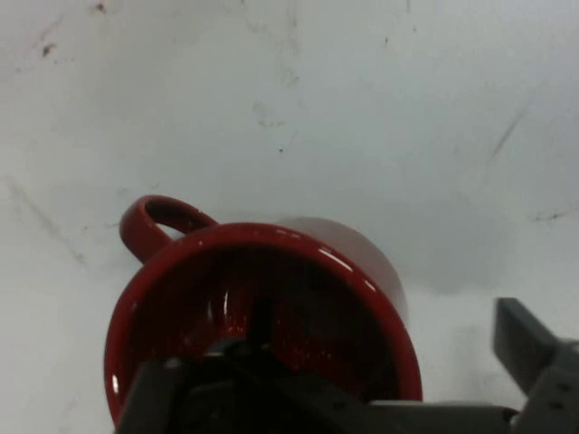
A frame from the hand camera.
**Question:** Which is further into the scene, pixel [42, 73] or pixel [506, 132]?
1. pixel [506, 132]
2. pixel [42, 73]
**Answer:** 2

**Question:** Estimate the camera's range to pixel [58, 180].
1. 7.0 inches
2. 23.7 inches
3. 15.8 inches
4. 10.5 inches
**Answer:** 4

**Question:** How far off is pixel [190, 124] from whoever took this picture?
1. 19.1 inches
2. 5.0 inches
3. 9.7 inches
**Answer:** 3

**Question:** pixel [383, 234] further than 20 inches from cam
1. Yes
2. No
**Answer:** 2

**Question:** Estimate depth: pixel [423, 111].
1. 75.1 inches
2. 18.0 inches
3. 36.7 inches
4. 8.8 inches
**Answer:** 4

**Question:** How far away from the viewer does pixel [507, 393] sit?
1. 29.2 inches
2. 9.0 inches
3. 16.2 inches
4. 5.0 inches
**Answer:** 2

